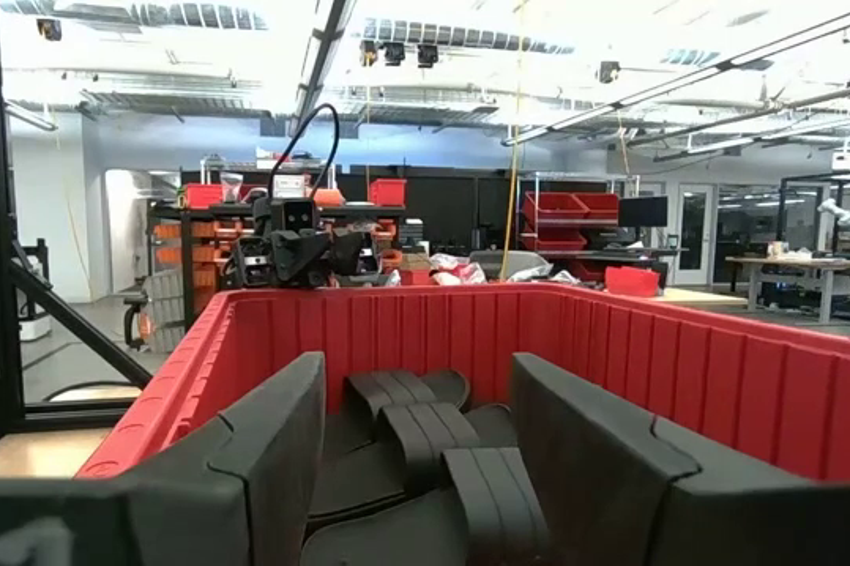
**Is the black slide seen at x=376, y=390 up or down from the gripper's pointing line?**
down

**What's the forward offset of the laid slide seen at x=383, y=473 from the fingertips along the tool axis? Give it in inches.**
10.5

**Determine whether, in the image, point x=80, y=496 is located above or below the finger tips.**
below

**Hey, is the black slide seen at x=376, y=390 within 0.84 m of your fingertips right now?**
yes

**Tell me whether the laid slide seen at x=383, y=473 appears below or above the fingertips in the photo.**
below

